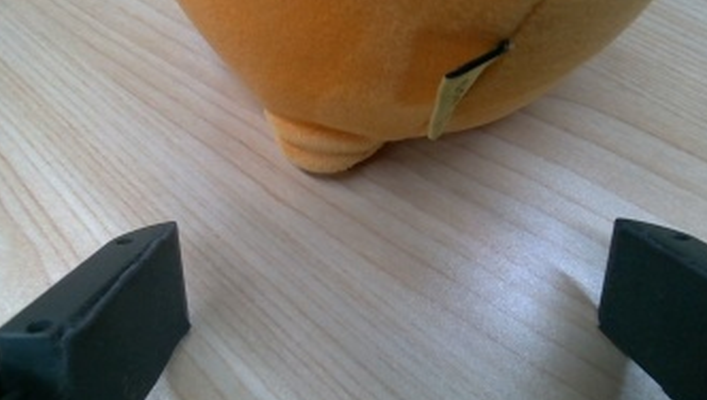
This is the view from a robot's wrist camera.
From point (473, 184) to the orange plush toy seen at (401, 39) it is 5.9 centimeters.
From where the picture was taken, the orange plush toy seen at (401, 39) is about 6.8 centimeters away.
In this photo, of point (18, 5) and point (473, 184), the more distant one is point (18, 5).
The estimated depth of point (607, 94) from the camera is 13.2 centimeters.
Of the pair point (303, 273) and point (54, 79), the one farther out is point (54, 79).
